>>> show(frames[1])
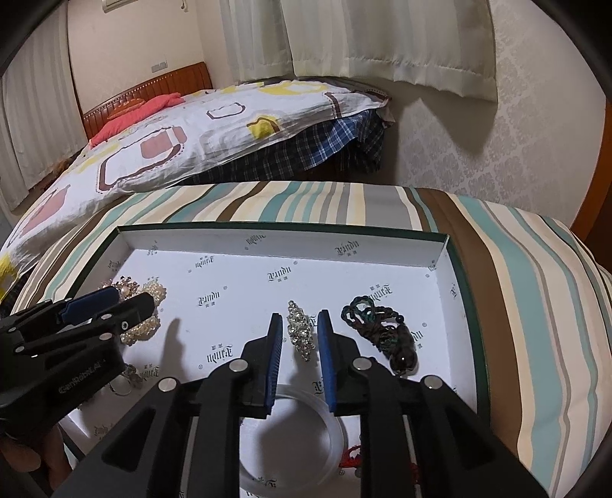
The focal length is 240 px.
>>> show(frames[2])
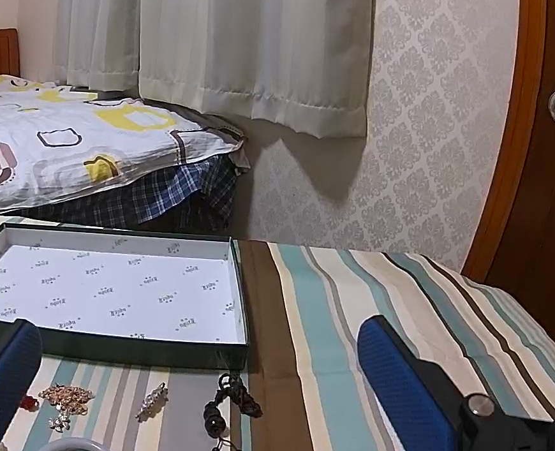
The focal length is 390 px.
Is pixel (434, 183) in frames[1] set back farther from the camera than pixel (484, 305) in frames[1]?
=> yes
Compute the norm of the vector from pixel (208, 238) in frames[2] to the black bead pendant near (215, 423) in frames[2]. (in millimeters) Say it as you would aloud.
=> two hundred eighty-nine millimetres
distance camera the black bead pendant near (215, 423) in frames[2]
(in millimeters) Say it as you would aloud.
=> two hundred ninety-one millimetres
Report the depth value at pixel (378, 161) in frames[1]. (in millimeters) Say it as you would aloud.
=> eight hundred ten millimetres
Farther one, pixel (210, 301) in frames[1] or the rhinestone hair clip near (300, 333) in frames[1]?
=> pixel (210, 301) in frames[1]
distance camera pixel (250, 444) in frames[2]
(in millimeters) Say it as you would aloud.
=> two hundred eighty-three millimetres
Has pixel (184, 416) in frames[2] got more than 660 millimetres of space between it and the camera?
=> no
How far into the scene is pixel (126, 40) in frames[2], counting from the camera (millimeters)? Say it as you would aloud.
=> one thousand two hundred eighty-seven millimetres
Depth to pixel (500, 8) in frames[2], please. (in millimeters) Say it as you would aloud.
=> six hundred sixty-three millimetres
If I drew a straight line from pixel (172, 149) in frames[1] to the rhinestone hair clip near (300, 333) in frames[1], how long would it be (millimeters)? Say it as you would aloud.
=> five hundred sixty-five millimetres
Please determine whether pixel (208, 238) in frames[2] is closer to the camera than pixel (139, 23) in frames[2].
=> yes
